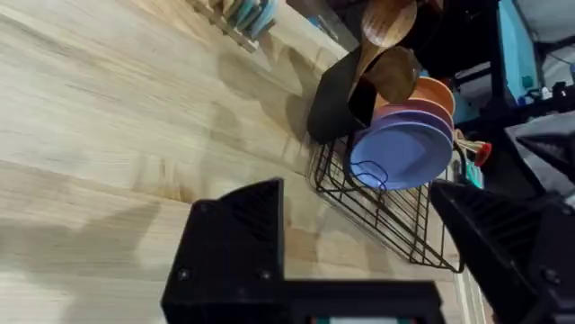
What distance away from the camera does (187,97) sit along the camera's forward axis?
0.437 meters

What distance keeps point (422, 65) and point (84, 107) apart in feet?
10.019

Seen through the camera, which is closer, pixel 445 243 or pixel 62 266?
pixel 62 266

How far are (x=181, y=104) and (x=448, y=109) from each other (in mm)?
487

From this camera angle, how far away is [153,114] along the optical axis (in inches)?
15.75

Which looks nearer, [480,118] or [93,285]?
[93,285]

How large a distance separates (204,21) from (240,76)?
93 millimetres

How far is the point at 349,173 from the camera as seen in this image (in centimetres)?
63.3

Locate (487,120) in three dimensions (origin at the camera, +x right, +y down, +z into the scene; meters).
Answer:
(1.141, -0.255, 1.845)

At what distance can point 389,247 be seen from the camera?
0.676 meters

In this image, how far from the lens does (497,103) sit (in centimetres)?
183.2

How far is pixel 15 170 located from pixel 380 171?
0.554m

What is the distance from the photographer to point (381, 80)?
435 millimetres

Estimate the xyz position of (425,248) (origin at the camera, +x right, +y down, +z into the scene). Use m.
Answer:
(0.324, 0.192, 0.756)

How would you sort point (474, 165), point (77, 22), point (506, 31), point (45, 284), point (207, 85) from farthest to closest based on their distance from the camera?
1. point (506, 31)
2. point (474, 165)
3. point (207, 85)
4. point (77, 22)
5. point (45, 284)

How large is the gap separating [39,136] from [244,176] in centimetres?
24.1

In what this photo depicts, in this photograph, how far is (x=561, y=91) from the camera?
1.649 metres

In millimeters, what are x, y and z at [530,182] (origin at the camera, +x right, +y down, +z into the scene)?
(1730, 119, 2305)

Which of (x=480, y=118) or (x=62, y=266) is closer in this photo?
(x=62, y=266)

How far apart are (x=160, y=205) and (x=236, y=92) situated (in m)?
0.207

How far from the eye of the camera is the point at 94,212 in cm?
33.7

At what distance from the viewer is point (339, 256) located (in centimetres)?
56.9

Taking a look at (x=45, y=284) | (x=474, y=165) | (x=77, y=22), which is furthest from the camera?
(x=474, y=165)
